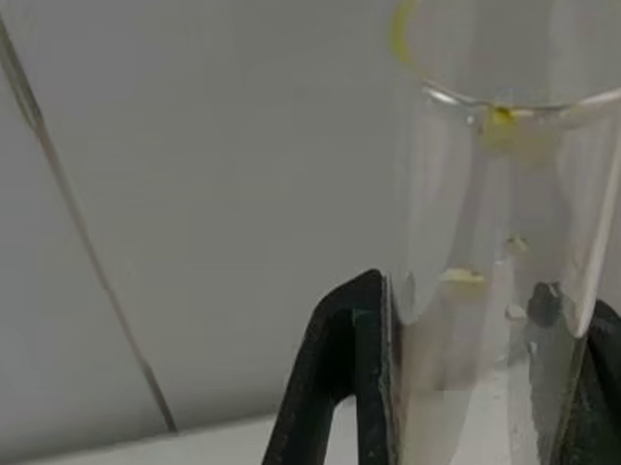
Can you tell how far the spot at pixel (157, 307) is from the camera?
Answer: 391 millimeters
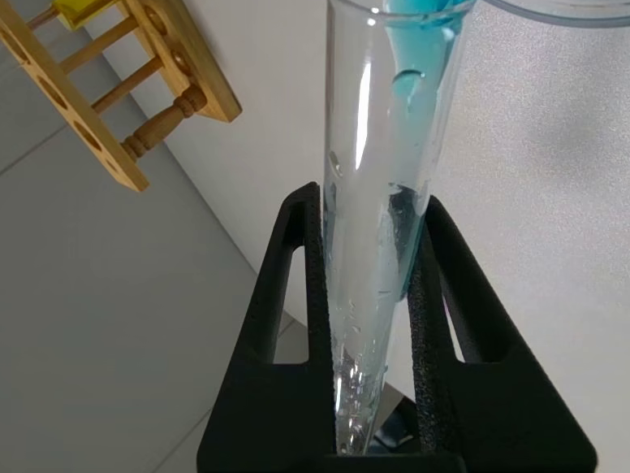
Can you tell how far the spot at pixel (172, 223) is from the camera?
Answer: 602 millimeters
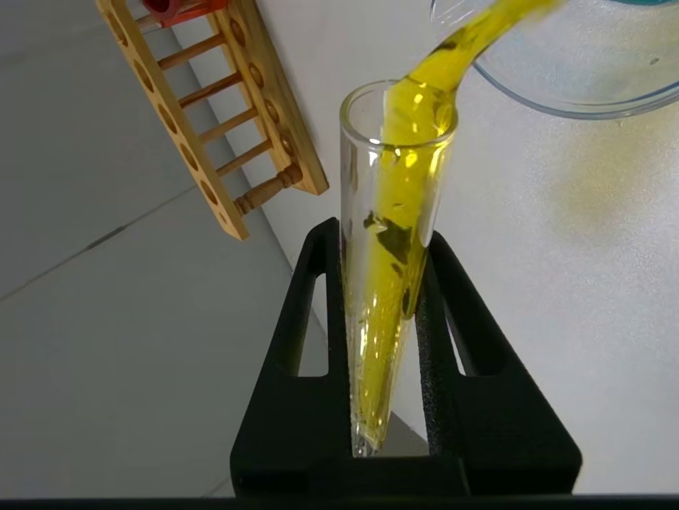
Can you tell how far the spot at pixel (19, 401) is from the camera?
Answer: 512 millimeters
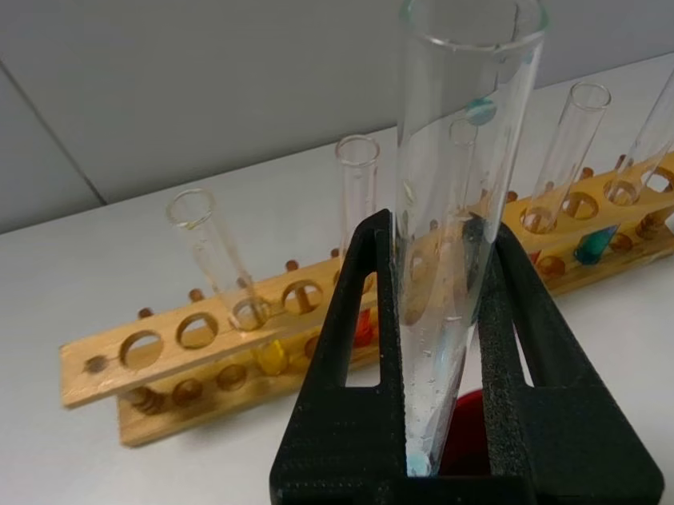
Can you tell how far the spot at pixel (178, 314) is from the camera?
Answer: 293 millimeters
